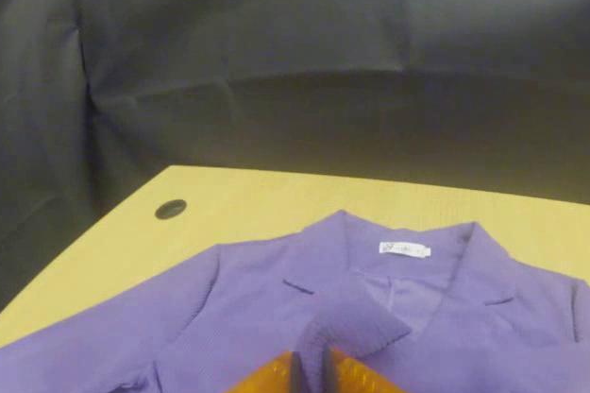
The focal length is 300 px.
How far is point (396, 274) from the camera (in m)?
0.27
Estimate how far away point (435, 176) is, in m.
0.39
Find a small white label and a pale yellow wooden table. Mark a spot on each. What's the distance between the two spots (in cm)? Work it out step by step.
Small white label: pixel (405, 248), depth ~ 29.5 cm
Pale yellow wooden table: pixel (548, 231), depth ~ 28.7 cm
Gap across the image ~ 20.0 cm
Depth gap = 29.5 - 28.7 = 0.8 cm
Straight-line distance = sqrt(gap across the image**2 + depth gap**2) = sqrt(20.0**2 + 0.8**2) = 20.0 cm
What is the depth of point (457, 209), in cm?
35.3
